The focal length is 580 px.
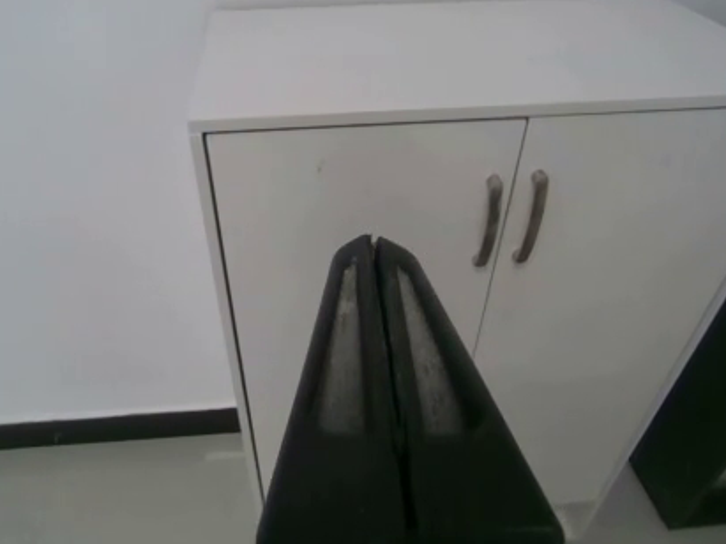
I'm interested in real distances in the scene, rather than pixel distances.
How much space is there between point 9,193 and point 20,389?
0.35 meters

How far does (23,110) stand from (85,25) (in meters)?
0.12

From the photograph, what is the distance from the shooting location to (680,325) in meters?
0.56

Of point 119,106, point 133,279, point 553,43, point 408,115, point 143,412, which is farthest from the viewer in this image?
point 143,412

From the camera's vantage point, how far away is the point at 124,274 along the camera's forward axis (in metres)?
0.73

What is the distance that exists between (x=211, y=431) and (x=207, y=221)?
2.098 feet

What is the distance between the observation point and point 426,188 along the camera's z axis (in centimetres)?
42.3

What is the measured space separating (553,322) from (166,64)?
0.45m

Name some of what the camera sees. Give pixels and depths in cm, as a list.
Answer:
- white cabinet (506, 78): 42.3 cm

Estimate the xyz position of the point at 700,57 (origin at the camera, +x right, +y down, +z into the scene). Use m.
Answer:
(0.259, -0.165, 0.467)

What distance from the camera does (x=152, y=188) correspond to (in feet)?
2.16

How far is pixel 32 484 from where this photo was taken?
87.5 centimetres

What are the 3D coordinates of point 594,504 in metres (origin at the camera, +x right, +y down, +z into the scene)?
(0.306, 0.309, 0.789)

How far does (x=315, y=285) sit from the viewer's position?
1.522 ft

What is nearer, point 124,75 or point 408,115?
point 408,115

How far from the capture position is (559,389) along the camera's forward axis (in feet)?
1.99

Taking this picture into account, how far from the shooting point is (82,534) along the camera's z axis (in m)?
0.83

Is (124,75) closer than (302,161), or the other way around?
(302,161)
